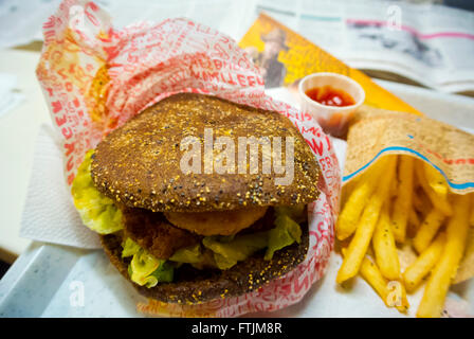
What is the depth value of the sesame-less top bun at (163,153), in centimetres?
17.5
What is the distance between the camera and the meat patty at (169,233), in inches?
7.3
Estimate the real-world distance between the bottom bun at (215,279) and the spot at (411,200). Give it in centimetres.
12.6
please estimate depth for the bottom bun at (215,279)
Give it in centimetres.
18.7
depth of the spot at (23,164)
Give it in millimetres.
265
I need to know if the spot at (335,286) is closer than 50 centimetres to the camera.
yes
